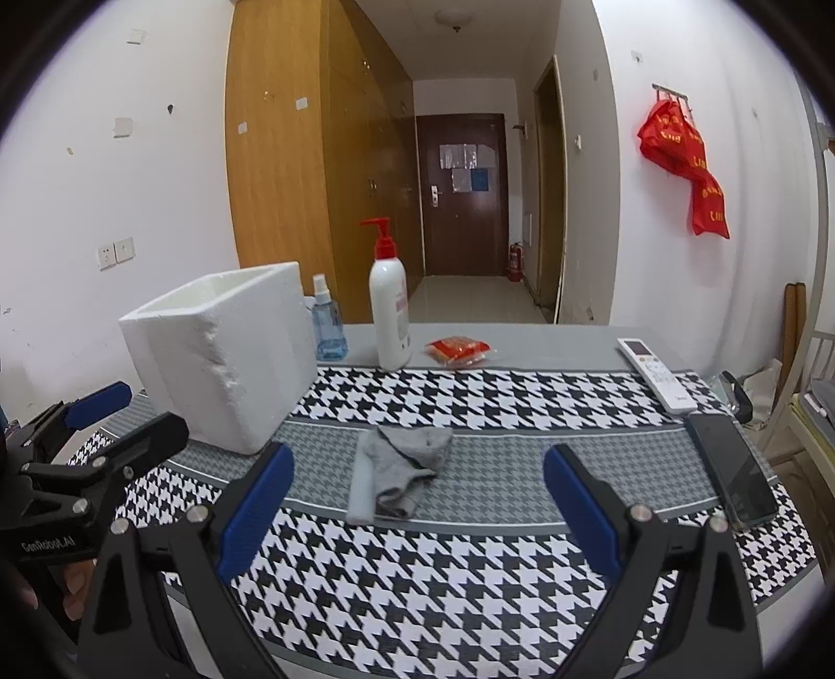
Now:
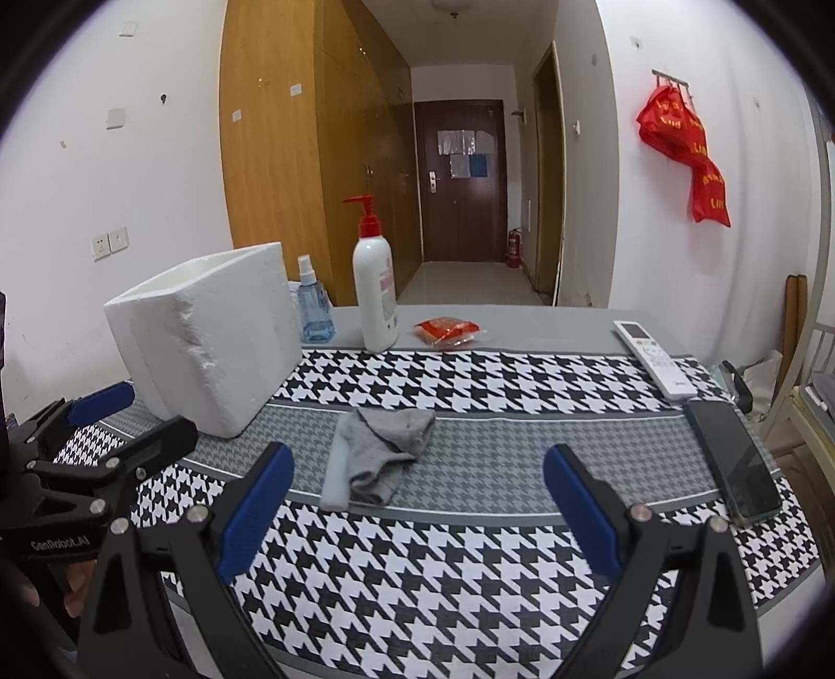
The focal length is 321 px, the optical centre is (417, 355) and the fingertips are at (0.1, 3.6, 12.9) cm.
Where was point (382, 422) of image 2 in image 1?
[403, 439]
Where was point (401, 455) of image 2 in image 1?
[423, 471]
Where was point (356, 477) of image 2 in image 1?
[383, 493]
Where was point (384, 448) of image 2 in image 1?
[407, 465]
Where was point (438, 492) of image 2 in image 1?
[459, 505]
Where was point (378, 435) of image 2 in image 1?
[401, 452]
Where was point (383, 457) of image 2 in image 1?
[408, 474]
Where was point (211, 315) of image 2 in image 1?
[233, 335]
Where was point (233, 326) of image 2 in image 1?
[255, 346]
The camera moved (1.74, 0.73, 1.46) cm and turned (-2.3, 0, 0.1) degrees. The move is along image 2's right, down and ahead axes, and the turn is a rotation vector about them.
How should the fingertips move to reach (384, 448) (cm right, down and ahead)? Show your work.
Match in image 1: (407, 465)
Lens distortion: small
With the camera's turn undone = (407, 465) rotated by (2.3, 0, -0.1) degrees = (407, 451)
Disparity in x = 407 - 384 = 23 px
Pixels from centre = 407 - 417 = -10 px
Depth = (focal length · move right - pixels from centre · move ahead) / disparity = (321 · 1.74 - (-10) · 1.46) / 23 = (558.54 - (-14.6)) / 23 = 573.14 / 23 = 24.9 cm
Right of the camera ≈ -2.6 cm
Down from the camera ≈ 7.5 cm
From the fingertips = (right, down, depth) - fingertips = (-2.6, 7.5, 24.9) - (0.1, 3.6, 12.9) = (-2.7, 3.9, 12.0) cm
Between the fingers? no
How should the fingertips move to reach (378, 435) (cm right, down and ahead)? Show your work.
Match in image 1: (401, 452)
Lens distortion: small
With the camera's turn undone = (401, 452) rotated by (2.3, 0, -0.1) degrees = (401, 438)
Disparity in x = 401 - 378 = 23 px
Pixels from centre = 401 - 417 = -16 px
Depth = (focal length · move right - pixels from centre · move ahead) / disparity = (321 · 1.74 - (-16) · 1.46) / 23 = (558.54 - (-23.36)) / 23 = 581.9 / 23 = 25.3 cm
Right of the camera ≈ -3.2 cm
Down from the camera ≈ 6.4 cm
From the fingertips = (right, down, depth) - fingertips = (-3.2, 6.4, 25.3) - (0.1, 3.6, 12.9) = (-3.3, 2.8, 12.4) cm
Between the fingers? no
